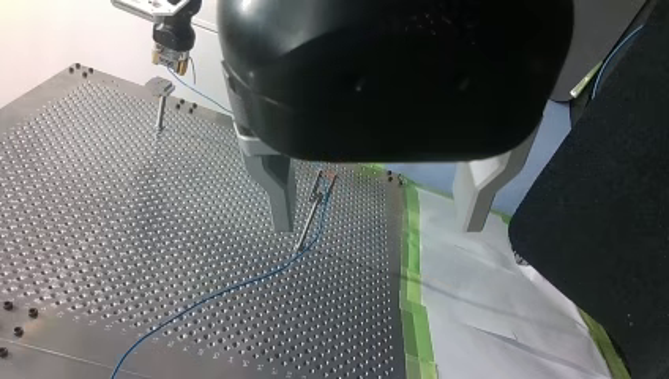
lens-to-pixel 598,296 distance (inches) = 39.9
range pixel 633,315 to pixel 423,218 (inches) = 18.0
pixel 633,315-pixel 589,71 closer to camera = pixel 633,315
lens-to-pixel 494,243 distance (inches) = 44.7
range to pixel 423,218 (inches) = 43.2
